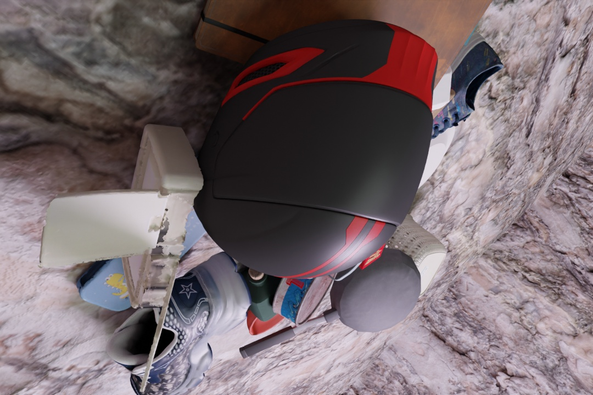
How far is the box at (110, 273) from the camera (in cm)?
52.3
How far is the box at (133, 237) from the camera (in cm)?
40.0
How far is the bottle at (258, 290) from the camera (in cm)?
77.5
